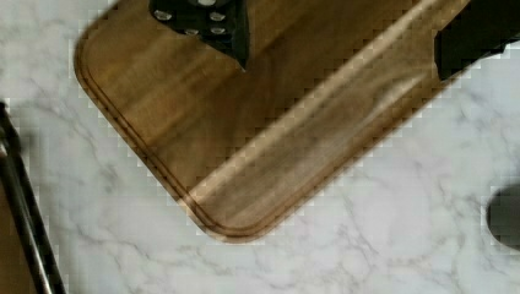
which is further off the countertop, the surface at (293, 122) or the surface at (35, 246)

surface at (35, 246)

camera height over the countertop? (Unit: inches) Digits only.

16.4

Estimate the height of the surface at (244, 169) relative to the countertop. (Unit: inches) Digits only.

0.6

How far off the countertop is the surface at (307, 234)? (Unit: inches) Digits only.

0.0

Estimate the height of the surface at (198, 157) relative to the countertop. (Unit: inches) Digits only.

0.6

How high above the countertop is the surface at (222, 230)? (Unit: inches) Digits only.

0.6

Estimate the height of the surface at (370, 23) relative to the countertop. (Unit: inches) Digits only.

0.7

